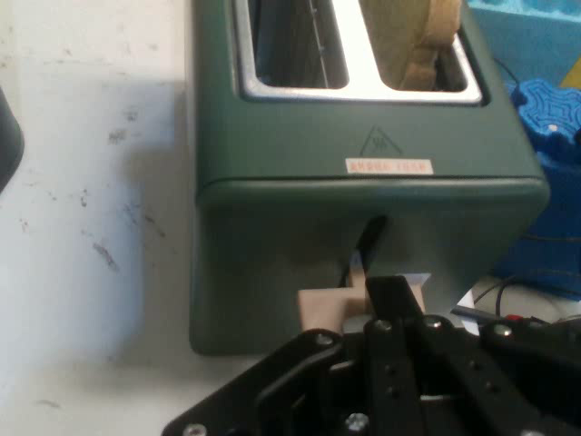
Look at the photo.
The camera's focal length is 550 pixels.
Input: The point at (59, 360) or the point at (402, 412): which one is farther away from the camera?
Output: the point at (59, 360)
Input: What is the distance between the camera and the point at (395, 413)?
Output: about 100 mm
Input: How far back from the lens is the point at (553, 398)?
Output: about 130 mm
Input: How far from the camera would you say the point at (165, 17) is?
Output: about 445 mm
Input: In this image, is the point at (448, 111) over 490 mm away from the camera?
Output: no
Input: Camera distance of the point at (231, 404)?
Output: about 110 mm
